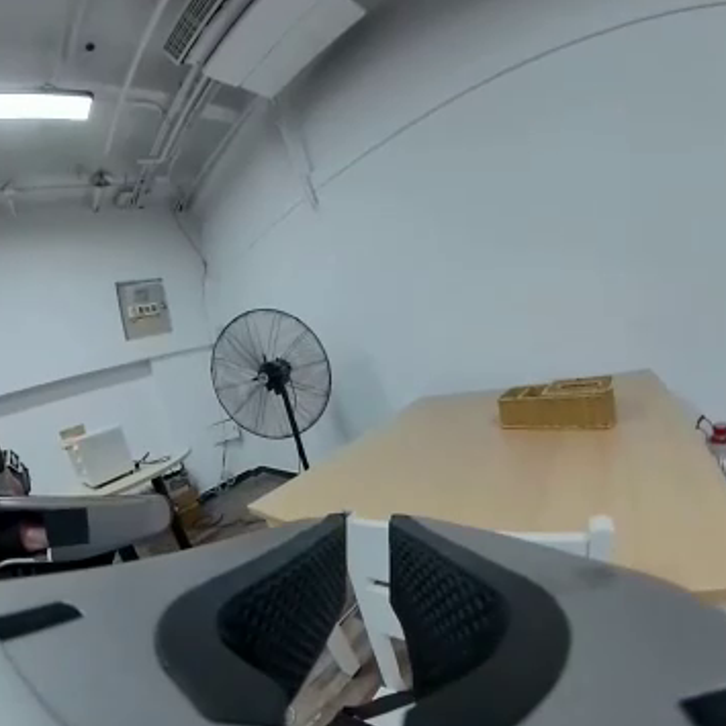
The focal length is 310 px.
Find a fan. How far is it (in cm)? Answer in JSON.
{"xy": [270, 356], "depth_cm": 197.9}
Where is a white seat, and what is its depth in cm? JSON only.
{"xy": [367, 534], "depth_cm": 45.4}
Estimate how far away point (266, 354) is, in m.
1.973
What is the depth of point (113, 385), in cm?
265.4
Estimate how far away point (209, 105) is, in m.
2.037
